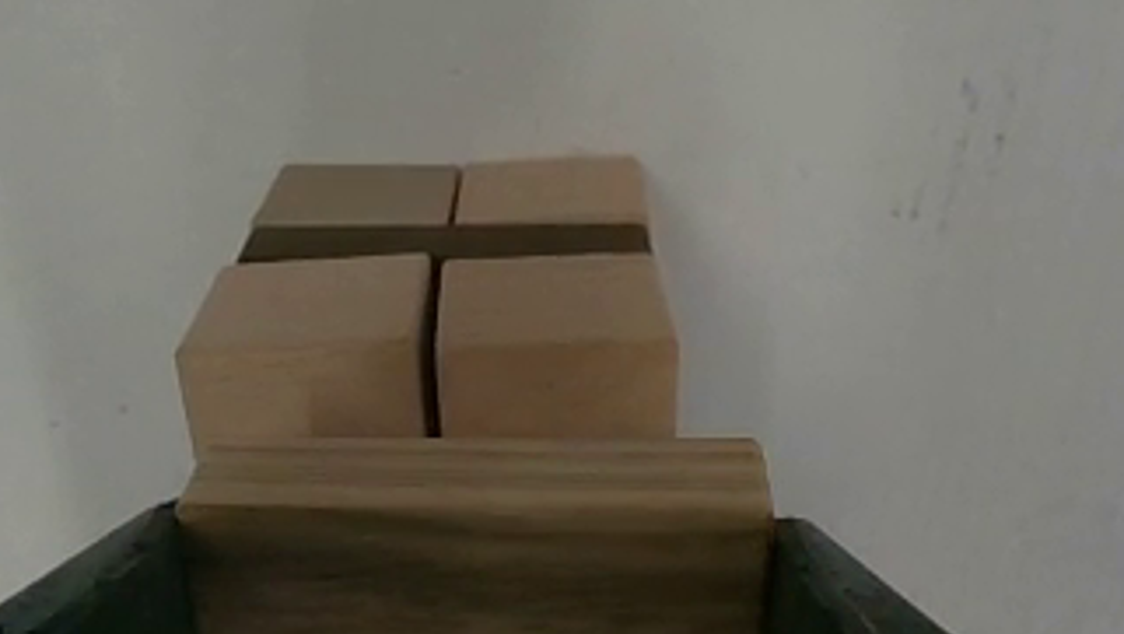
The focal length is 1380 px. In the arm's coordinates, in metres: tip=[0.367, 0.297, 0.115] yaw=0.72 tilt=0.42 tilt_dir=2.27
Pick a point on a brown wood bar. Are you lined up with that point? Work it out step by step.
Brown wood bar: pixel (477, 590)
Where the gripper would land: (479, 538)
Offset right in the picture ≈ -0.001 m
Offset up in the picture ≈ 0.001 m
Picture right, in the arm's axes = (cos(yaw), sin(yaw)) = (cos(0.72), sin(0.72)) = (0.752, 0.659)
Picture up, in the arm's axes = (-sin(yaw), cos(yaw)) = (-0.659, 0.752)
Move = offset right × picture right + offset up × picture up = -0.001 × (0.752, 0.659) + 0.001 × (-0.659, 0.752) = (-0.001, 0.000) m
New position = tip + move = (0.367, 0.297) + (-0.001, 0.000) = (0.366, 0.297) m
Distance to move = √((-0.001)² + 0.000²) = 0.001 m
Lined up (within 0.02 m)? 0.001 < 0.02, so yes
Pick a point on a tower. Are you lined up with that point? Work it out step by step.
Tower: pixel (432, 334)
Where the gripper would land: (479, 538)
Offset right in the picture ≈ -0.008 m
Offset up in the picture ≈ 0.007 m
Picture right, in the arm's axes = (cos(yaw), sin(yaw)) = (cos(0.72), sin(0.72)) = (0.752, 0.659)
Picture up, in the arm's axes = (-sin(yaw), cos(yaw)) = (-0.659, 0.752)
Move = offset right × picture right + offset up × picture up = -0.008 × (0.752, 0.659) + 0.007 × (-0.659, 0.752) = (-0.011, 0.000) m
New position = tip + move = (0.367, 0.297) + (-0.011, 0.000) = (0.356, 0.297) m
Distance to move = √((-0.011)² + 0.000²) = 0.011 m
Lined up (within 0.02 m)? 0.011 < 0.02, so yes
